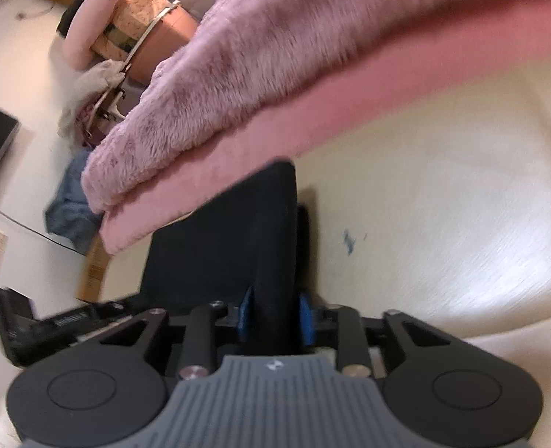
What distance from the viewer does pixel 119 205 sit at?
0.47 meters

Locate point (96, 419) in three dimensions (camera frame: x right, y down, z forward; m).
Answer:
(-0.036, 0.038, 0.034)

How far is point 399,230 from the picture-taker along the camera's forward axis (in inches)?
5.52

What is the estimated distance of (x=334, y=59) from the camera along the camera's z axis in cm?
18.9

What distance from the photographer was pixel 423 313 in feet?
0.37

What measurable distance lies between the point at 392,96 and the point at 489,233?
12.2 cm

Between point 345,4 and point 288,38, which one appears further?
point 288,38

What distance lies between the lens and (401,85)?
0.546ft

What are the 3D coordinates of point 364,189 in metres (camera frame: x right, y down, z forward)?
(0.058, -0.023, 0.168)

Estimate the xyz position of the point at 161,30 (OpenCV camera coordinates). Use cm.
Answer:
(-63.9, -108.7, 114.1)

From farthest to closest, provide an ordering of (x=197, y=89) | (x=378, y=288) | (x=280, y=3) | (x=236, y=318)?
(x=197, y=89) > (x=280, y=3) > (x=378, y=288) > (x=236, y=318)

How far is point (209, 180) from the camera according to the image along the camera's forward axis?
12.07 inches

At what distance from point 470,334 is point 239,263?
0.466 ft

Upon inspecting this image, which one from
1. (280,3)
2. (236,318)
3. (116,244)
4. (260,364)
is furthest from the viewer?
(116,244)

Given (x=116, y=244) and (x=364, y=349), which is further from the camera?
(x=116, y=244)

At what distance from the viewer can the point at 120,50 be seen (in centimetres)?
118.5

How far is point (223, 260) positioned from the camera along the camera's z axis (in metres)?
0.19

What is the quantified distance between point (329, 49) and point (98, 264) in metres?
1.19

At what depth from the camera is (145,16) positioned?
1050 mm

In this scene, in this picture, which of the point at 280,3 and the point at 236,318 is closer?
the point at 236,318

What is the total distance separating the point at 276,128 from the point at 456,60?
0.17 metres

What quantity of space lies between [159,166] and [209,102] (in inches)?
5.10

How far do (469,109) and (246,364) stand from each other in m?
0.18
